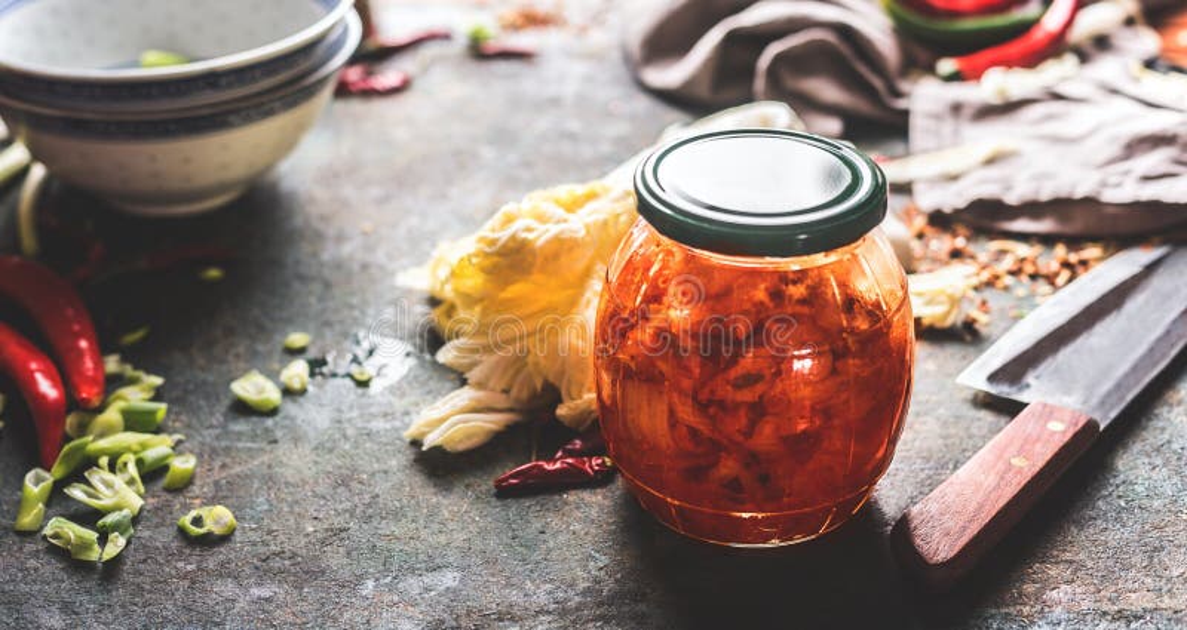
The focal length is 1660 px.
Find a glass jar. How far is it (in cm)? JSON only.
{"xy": [755, 337], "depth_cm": 45.5}
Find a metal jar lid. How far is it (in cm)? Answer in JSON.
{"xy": [760, 191], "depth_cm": 45.0}
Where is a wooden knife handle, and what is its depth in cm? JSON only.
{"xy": [990, 492], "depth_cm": 48.5}
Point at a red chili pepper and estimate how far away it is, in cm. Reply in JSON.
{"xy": [555, 473], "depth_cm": 52.3}
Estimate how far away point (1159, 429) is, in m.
0.535
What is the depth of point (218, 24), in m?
0.720
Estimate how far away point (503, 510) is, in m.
0.516
